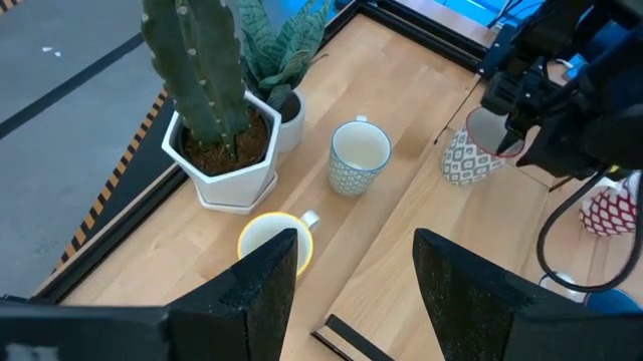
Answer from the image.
point-to-point distance the surface at (93, 254)–the surface at (134, 32): 194 cm.
point-to-point distance the patterned mug near (464, 158)–the red-and-white mug near (608, 212): 28 cm.
the surface at (134, 32) vs the patterned mug near (464, 158) nearer: The patterned mug near (464, 158).
depth of the surface at (83, 141): 152 cm.
depth reading for the surface at (93, 254): 43 cm.
